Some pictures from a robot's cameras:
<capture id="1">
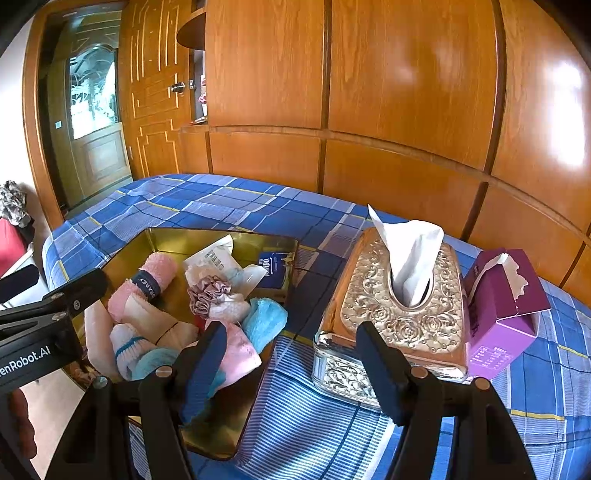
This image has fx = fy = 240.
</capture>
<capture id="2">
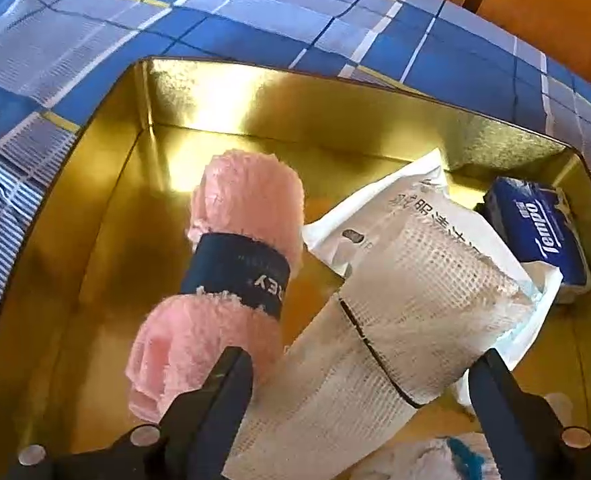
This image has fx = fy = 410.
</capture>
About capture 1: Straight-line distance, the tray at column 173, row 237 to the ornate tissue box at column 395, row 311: 0.351 meters.
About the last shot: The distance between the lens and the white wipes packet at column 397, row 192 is 0.192 meters.
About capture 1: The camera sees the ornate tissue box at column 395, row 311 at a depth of 0.152 meters.
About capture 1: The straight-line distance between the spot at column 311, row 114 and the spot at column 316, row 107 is 0.023 meters.
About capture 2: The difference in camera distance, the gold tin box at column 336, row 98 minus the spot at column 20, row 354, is 0.085 meters.
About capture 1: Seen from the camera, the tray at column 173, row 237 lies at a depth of 0.360 meters.
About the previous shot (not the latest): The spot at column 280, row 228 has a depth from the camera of 0.438 meters.
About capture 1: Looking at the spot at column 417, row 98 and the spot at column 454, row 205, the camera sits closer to the spot at column 417, row 98.
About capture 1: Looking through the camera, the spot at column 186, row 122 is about 1.159 meters away.
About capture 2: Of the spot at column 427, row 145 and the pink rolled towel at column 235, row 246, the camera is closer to the pink rolled towel at column 235, row 246.
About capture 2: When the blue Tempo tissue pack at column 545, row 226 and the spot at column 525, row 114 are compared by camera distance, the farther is the spot at column 525, row 114.
